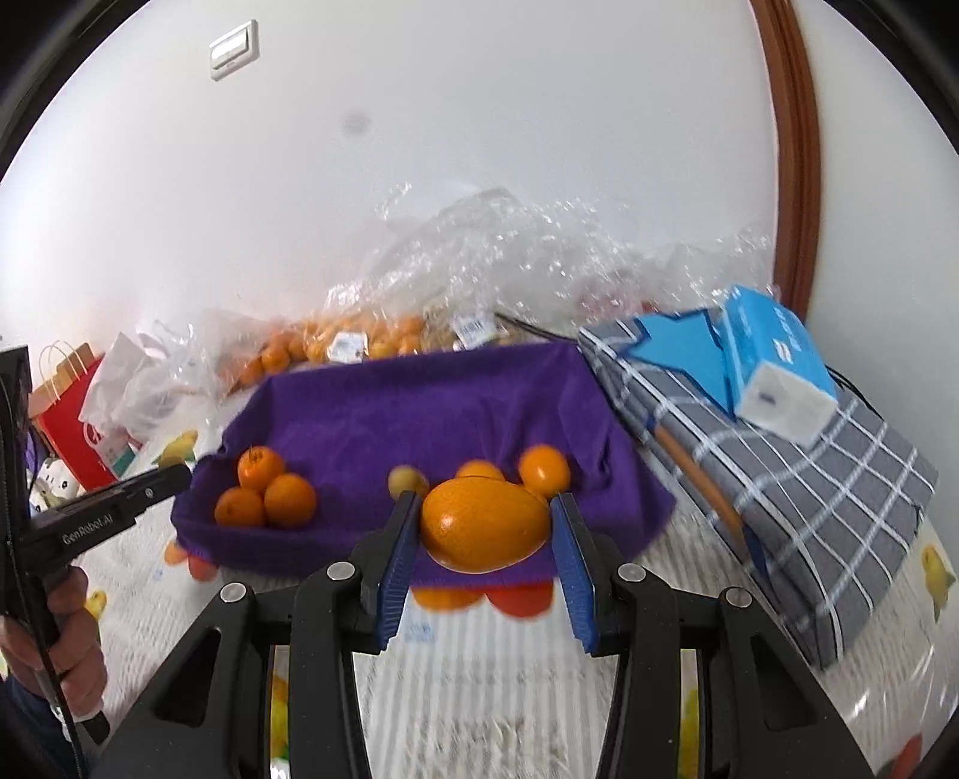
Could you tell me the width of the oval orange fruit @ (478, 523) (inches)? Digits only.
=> 1.5
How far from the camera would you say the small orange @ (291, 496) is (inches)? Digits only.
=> 8.9
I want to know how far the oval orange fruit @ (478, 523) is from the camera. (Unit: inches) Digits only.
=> 3.9
